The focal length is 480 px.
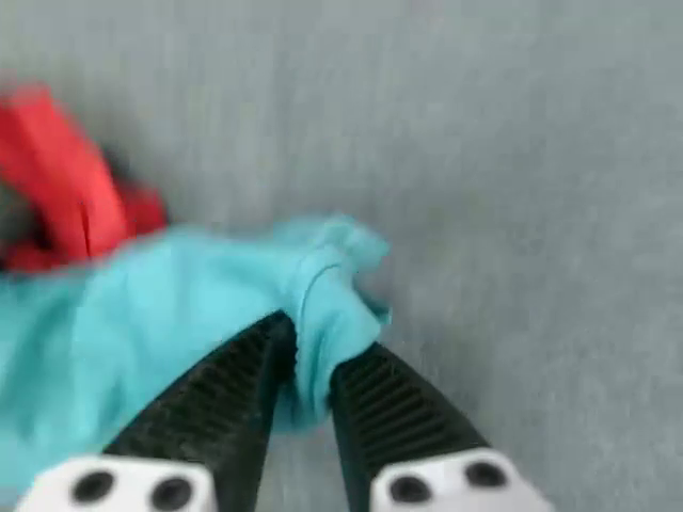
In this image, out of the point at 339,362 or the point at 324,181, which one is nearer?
the point at 339,362

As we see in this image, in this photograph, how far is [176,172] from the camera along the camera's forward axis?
32.2 cm

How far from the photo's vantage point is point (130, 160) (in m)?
0.319

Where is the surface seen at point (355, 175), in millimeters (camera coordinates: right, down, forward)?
(14, -52, 339)

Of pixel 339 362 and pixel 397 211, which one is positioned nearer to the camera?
pixel 339 362

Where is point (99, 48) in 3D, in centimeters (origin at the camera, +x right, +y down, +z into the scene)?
(-15.9, -13.5, 32.7)

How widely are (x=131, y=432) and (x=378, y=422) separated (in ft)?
0.146

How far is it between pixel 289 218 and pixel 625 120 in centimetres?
26.5

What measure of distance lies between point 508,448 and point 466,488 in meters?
0.290

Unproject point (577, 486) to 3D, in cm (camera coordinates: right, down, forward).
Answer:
(16.6, 16.3, 33.3)

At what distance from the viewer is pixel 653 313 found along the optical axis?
0.354m

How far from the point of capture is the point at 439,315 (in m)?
0.335

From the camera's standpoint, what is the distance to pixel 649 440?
0.342 meters

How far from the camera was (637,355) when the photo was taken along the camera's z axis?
35.0 centimetres

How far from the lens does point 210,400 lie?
0.096m

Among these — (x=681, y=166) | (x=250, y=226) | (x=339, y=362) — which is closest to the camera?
(x=339, y=362)

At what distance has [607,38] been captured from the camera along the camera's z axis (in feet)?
1.223

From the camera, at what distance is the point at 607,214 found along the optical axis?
1.178 feet

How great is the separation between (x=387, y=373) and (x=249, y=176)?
0.802 feet

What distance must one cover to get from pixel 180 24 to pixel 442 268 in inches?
9.77

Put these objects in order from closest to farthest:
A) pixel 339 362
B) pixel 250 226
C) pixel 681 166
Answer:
pixel 339 362 < pixel 250 226 < pixel 681 166

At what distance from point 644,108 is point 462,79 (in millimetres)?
143
